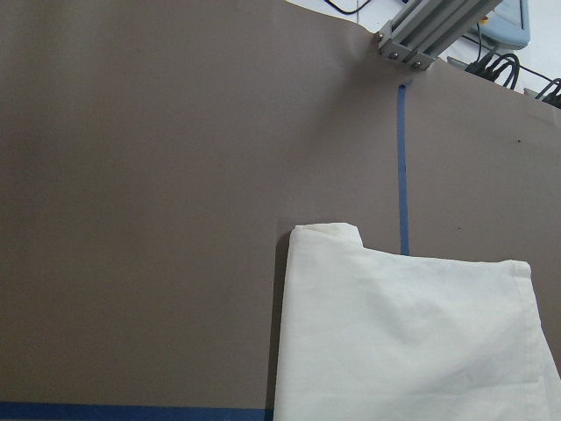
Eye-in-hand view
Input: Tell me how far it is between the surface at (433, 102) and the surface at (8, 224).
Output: ~43.8 cm
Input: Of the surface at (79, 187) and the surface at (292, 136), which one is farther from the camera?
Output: the surface at (292, 136)
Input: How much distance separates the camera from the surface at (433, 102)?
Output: ~47.7 cm
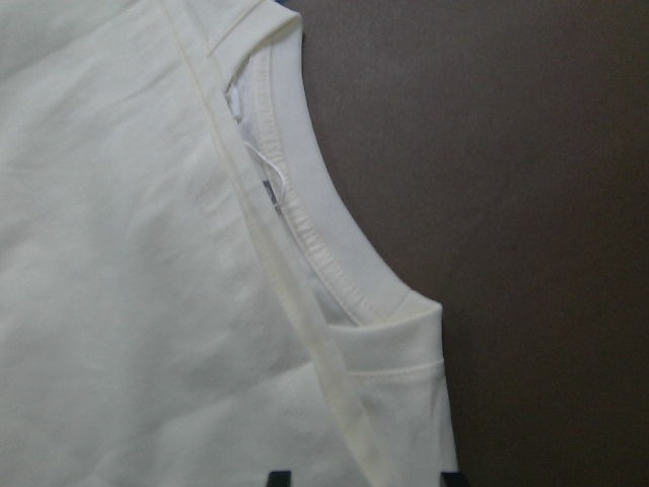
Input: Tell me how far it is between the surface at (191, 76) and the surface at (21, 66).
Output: ~10.4 cm
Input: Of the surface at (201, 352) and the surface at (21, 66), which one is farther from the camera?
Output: the surface at (21, 66)
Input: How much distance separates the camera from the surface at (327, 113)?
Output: ~23.2 cm
